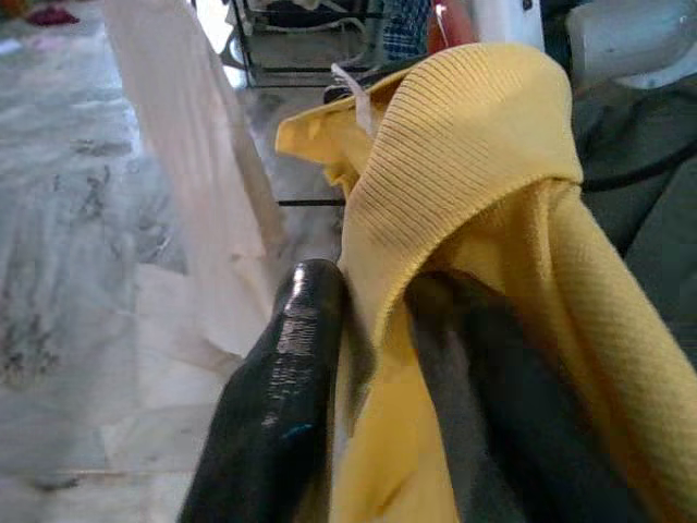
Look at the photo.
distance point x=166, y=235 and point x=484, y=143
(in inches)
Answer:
Just about 48.1 in.
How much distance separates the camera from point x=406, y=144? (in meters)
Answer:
Point x=406, y=144 sits about 0.080 m away.
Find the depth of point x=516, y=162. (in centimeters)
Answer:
Approximately 7.3 cm.
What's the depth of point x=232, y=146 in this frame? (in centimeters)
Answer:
The depth is 58.0 cm.
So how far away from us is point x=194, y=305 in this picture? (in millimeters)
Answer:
1035 mm from the camera.
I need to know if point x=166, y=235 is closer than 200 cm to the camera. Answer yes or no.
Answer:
yes
